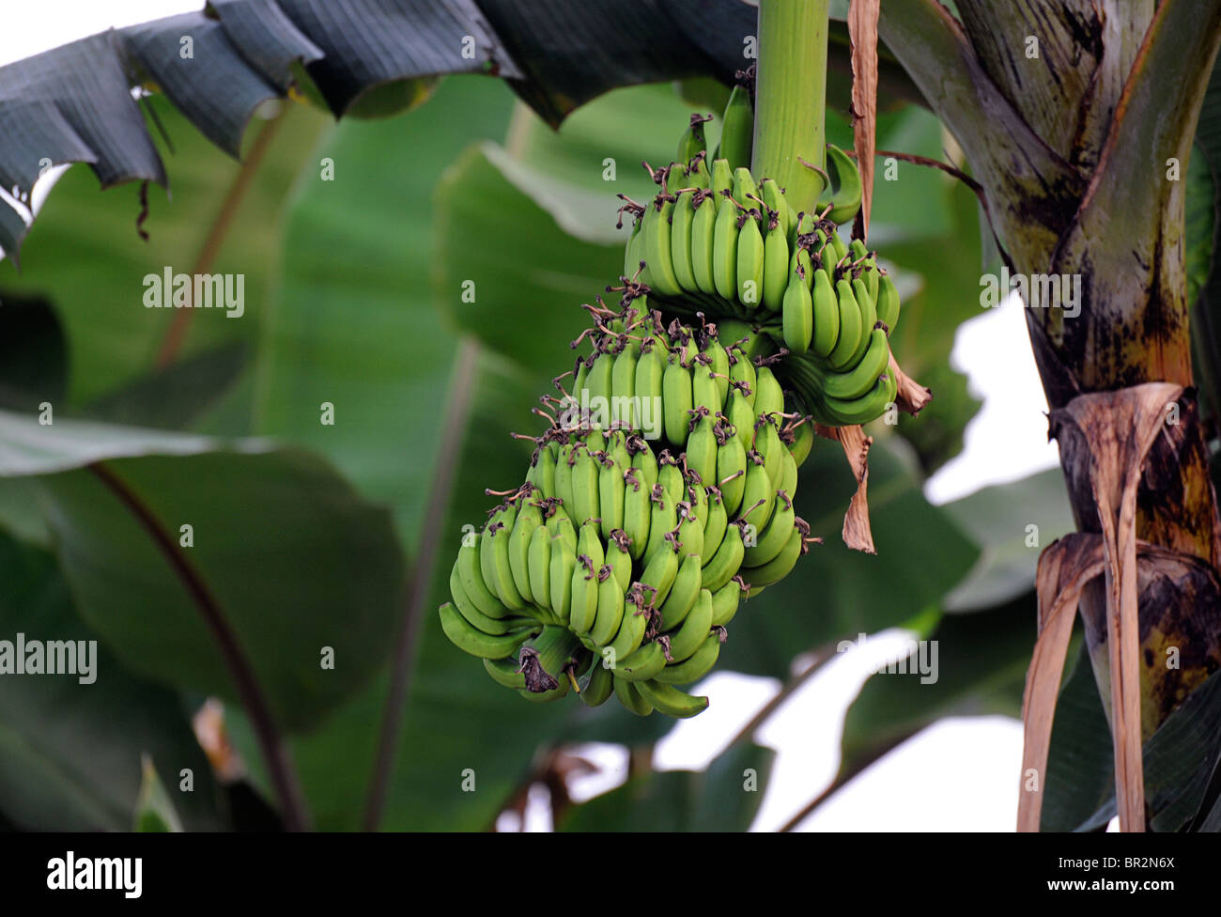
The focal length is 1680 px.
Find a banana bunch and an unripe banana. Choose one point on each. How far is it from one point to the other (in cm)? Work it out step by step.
Banana bunch: pixel (638, 519), depth ≈ 169.2 cm
Unripe banana: pixel (725, 251), depth ≈ 176.7 cm
Offset in the image plane ≈ 29.5 cm
Depth offset = 176.7 − 169.2 = 7.5 cm
Straight-line distance = √(offset in the image plane² + depth offset²) = √(29.5² + 7.5²) = 30.4 cm
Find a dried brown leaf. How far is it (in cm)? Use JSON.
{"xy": [1112, 489], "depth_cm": 199.4}
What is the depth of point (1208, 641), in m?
2.035
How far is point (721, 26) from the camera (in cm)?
227.2
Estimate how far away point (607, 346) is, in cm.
176.6
